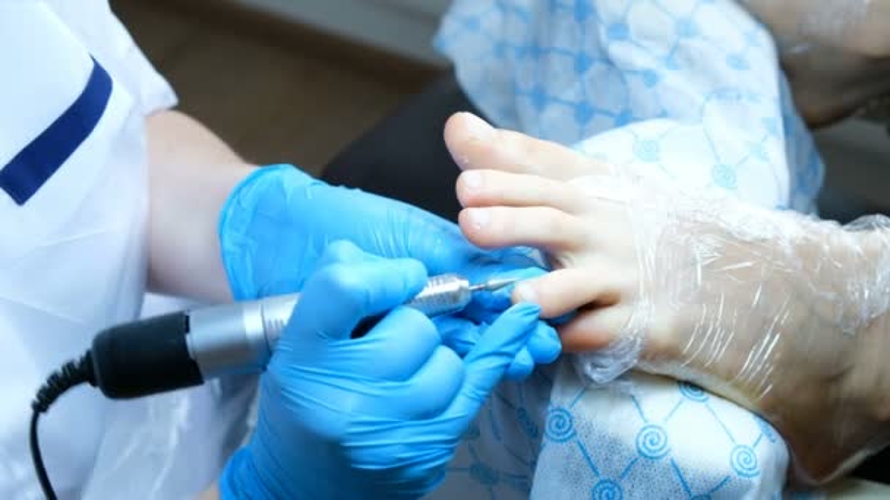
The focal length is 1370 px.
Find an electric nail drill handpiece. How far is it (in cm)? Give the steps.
Location: (227, 339)
Edges: (92, 369), (514, 281)
Size in the image = √((514 − 92)² + (369 − 281)²) = 431 px
Real size ≈ 15.0 cm
Depth = focal length × real size ÷ size in the image = 1370 × 15.0 ÷ 431 = 47.7 cm
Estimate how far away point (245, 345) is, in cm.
47.4
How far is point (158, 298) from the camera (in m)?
0.646
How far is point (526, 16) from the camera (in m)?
0.699
